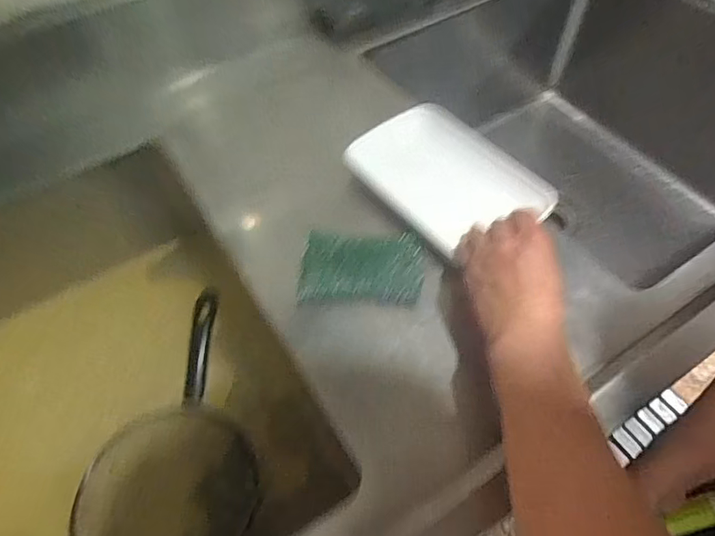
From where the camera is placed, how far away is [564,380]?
32.2 centimetres

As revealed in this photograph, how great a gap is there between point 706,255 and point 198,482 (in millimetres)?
602

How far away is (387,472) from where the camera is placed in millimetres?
379

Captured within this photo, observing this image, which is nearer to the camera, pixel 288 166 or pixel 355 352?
pixel 355 352

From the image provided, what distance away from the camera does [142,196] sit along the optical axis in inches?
27.39

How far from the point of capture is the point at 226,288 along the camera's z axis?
668 millimetres

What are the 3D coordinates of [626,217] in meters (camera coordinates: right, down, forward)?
(0.480, -0.090, 0.859)

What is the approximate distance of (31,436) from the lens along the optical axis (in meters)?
0.579

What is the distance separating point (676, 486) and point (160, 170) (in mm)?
682

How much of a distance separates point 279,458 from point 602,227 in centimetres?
65.7

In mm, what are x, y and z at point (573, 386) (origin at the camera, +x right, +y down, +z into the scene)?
(143, 79, 318)

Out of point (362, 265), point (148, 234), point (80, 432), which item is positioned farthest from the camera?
point (148, 234)

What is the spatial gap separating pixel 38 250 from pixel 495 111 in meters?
0.879

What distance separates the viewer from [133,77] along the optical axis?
2.139 ft

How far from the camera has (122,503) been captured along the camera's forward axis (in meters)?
0.542

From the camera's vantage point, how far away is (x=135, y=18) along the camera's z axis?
66.4cm

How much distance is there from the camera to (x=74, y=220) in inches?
28.53

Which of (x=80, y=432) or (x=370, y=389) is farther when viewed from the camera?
(x=80, y=432)

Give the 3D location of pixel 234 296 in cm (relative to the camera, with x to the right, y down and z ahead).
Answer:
(-17.0, 3.9, 66.2)

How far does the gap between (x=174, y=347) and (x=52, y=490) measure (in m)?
0.206

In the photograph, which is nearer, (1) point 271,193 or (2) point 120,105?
(2) point 120,105

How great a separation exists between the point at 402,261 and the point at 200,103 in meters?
0.423

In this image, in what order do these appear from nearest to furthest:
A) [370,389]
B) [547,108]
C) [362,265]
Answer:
[370,389]
[362,265]
[547,108]
